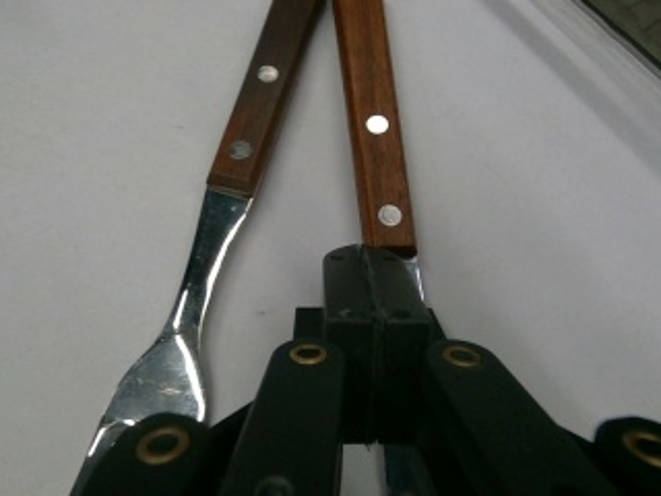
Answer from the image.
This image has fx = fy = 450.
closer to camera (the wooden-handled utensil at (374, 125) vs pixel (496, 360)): pixel (496, 360)
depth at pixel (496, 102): 14.3 cm
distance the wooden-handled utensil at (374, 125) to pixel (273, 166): 3.1 cm
